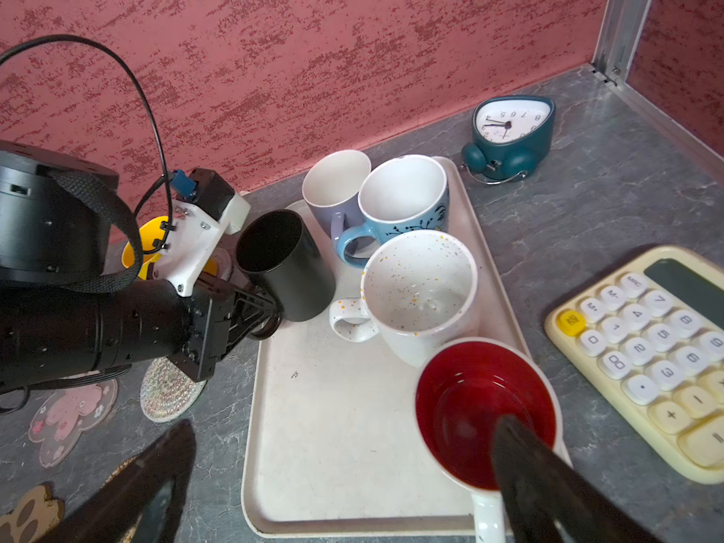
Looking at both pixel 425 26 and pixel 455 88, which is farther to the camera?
pixel 455 88

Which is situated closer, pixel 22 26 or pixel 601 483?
pixel 601 483

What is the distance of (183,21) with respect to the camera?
372 mm

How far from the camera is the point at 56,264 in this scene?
14.5 centimetres

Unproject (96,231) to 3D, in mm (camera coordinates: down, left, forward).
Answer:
(-21, 150, 160)

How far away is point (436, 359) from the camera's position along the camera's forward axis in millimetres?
224

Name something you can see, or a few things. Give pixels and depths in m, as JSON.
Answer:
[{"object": "red-inside mug", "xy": [474, 404], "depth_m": 0.262}, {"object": "black mug", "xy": [287, 268], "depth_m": 0.297}, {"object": "cream tray", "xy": [315, 469], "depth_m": 0.279}]

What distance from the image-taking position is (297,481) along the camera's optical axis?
0.28 m

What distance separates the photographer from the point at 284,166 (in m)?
0.56

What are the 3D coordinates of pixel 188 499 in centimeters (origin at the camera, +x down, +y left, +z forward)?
(21.4, 17.6, 29.9)

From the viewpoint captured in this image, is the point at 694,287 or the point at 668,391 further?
the point at 694,287

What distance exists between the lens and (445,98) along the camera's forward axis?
0.50 meters

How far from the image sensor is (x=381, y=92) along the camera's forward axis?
47.7 centimetres

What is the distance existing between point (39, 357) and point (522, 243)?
39.6cm

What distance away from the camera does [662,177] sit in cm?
32.8

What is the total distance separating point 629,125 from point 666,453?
0.33 metres

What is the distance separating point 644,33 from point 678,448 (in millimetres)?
486

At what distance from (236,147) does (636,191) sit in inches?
21.57
